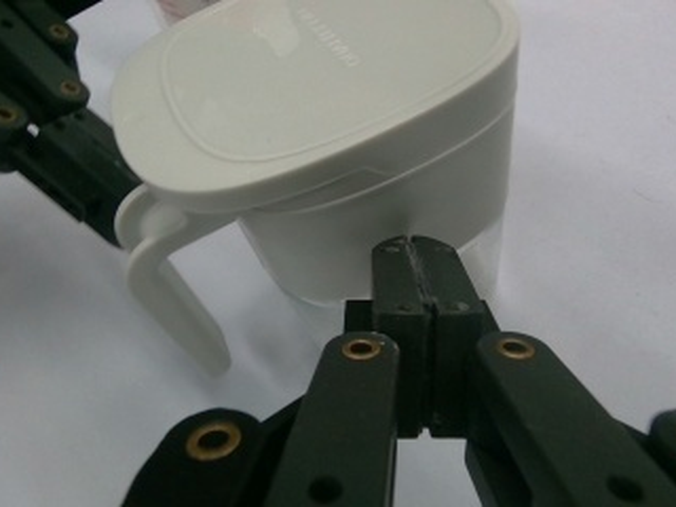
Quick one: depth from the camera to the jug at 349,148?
about 4.0 in
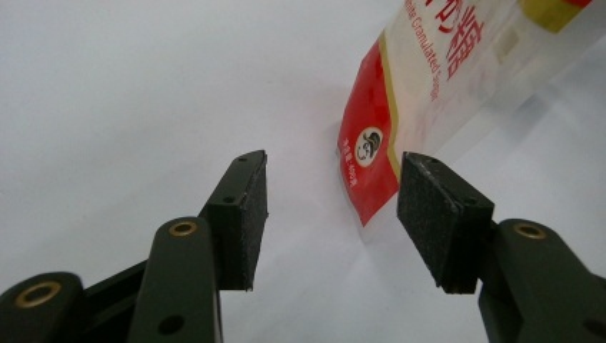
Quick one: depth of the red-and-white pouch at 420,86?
about 5.7 in
